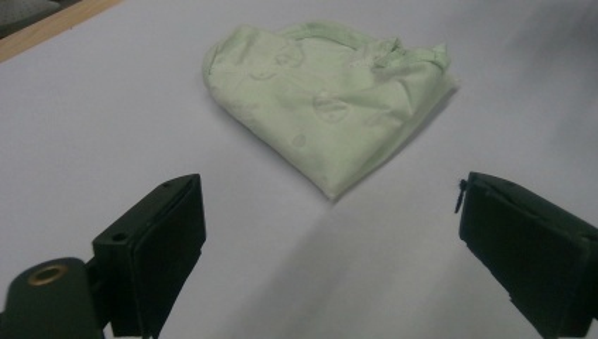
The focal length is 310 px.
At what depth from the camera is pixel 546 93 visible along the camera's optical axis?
0.198m

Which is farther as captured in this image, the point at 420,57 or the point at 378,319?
the point at 420,57

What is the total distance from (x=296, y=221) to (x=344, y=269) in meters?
0.035

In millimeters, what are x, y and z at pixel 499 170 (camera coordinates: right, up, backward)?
(113, 0, -171)

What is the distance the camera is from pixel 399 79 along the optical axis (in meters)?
0.171

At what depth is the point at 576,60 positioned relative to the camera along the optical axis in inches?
8.35

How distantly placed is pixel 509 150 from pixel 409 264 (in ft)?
0.312

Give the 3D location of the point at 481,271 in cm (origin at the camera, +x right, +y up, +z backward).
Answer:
(8.6, -4.8, -14.3)

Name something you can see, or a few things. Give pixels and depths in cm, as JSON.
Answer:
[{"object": "cloth", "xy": [327, 99], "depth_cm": 18.3}]

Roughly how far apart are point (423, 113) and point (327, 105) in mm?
57

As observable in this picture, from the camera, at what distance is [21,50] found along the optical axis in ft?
1.019

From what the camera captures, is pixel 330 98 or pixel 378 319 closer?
pixel 378 319

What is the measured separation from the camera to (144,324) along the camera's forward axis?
0.065m

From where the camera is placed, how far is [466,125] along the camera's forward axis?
0.622 ft

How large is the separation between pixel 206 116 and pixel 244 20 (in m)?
0.114

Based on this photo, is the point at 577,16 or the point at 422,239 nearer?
the point at 422,239

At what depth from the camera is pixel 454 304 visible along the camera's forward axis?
0.446ft

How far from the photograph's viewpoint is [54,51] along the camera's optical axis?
0.267 m
